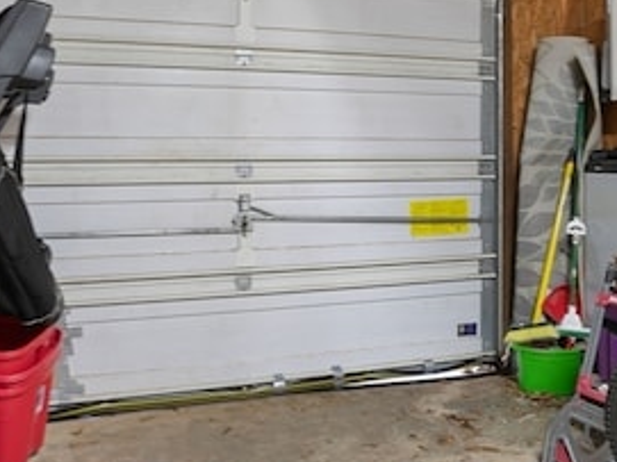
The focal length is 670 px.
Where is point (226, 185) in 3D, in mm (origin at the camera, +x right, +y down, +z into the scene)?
(-455, -267, 3758)

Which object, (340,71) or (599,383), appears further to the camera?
(340,71)

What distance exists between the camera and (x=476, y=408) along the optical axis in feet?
11.8

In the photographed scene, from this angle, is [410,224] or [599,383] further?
[410,224]

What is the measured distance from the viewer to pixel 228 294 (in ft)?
12.5

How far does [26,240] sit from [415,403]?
7.12 ft

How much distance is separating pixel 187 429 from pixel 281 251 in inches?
42.6

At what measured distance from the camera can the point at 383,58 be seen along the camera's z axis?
3.94m

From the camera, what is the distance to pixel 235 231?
12.4 ft

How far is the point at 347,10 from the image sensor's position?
12.6 ft

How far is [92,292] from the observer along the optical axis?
3.60m

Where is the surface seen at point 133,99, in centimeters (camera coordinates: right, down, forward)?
(-94, -72, 358)

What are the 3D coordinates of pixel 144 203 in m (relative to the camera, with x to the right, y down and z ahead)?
(-0.88, -0.16, 3.65)

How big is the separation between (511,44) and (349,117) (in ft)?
4.04

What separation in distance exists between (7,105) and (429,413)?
2.48 meters

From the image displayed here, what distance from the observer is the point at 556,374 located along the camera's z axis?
3.63 m

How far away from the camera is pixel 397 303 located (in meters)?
4.13

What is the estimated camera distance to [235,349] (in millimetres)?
3860

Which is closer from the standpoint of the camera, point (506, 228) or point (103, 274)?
point (103, 274)

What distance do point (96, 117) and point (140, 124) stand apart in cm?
22

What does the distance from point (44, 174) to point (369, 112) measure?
1.84 meters

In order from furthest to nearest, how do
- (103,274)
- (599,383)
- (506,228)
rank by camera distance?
(506,228) → (103,274) → (599,383)

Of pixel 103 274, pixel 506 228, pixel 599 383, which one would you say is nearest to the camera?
pixel 599 383
